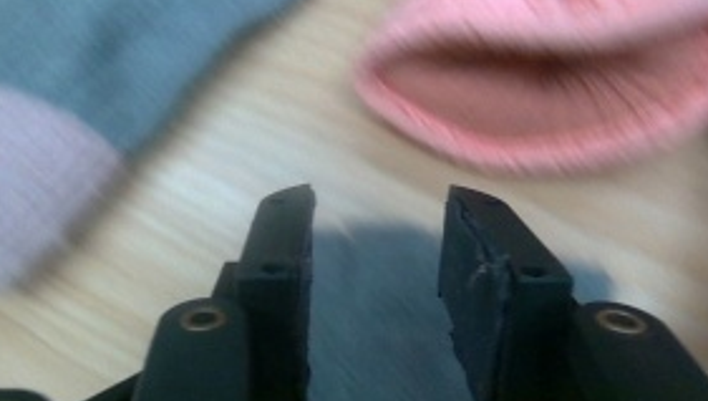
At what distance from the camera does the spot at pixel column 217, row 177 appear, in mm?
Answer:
about 171mm
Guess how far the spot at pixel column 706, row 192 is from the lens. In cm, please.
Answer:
about 17.5cm
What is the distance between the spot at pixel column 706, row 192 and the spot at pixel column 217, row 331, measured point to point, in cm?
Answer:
about 16.8cm
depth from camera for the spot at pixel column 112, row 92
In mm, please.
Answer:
about 170mm
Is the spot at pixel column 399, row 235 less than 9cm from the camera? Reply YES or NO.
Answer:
NO
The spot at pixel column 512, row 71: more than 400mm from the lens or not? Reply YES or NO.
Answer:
NO
